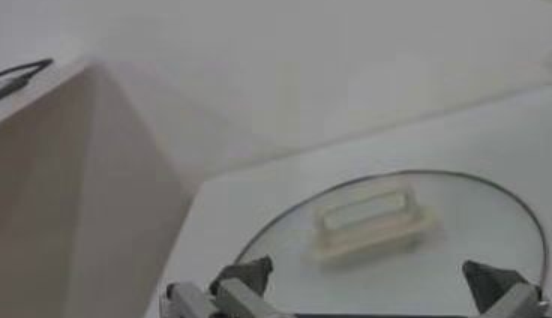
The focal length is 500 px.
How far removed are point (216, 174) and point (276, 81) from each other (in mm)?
160

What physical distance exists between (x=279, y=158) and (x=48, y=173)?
317 mm

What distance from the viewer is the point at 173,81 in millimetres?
659

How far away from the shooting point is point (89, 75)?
0.664m

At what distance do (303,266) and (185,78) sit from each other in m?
0.318

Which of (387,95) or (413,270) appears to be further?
(387,95)

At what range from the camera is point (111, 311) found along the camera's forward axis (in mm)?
820

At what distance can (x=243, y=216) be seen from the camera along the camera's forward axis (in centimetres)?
58.0

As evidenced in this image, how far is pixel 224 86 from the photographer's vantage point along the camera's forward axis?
2.152 feet

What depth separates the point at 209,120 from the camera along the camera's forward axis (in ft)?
2.226

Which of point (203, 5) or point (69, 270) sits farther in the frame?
point (69, 270)

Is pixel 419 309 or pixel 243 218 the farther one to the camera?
pixel 243 218

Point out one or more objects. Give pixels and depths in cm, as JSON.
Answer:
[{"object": "cover", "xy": [386, 222], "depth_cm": 40.9}]

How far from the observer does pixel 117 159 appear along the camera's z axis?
713mm

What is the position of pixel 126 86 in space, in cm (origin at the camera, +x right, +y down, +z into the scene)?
(-18.8, -9.4, 66.6)

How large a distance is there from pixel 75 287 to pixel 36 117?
10.74 inches

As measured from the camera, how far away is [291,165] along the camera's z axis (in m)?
0.656

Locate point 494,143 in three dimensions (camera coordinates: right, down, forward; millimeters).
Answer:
(248, -18, 531)
